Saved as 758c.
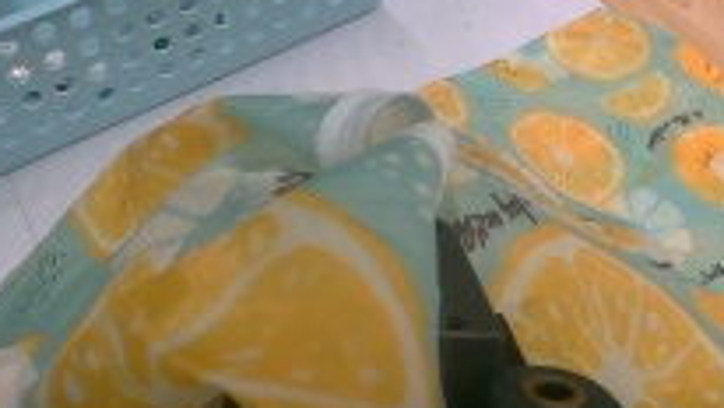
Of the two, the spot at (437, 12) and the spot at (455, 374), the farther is the spot at (437, 12).
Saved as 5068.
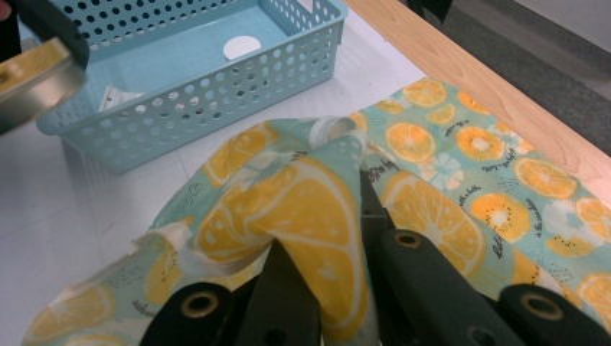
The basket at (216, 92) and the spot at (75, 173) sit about 17cm from each other.
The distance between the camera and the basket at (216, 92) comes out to 30cm.
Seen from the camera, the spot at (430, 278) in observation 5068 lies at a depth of 6cm.
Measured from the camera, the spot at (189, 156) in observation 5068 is 33cm away.
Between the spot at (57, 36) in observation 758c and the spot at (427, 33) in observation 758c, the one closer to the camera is the spot at (57, 36) in observation 758c.
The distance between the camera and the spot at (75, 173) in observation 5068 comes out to 32cm.
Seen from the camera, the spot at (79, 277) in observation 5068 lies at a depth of 26cm.
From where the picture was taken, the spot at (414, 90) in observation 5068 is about 36cm away.
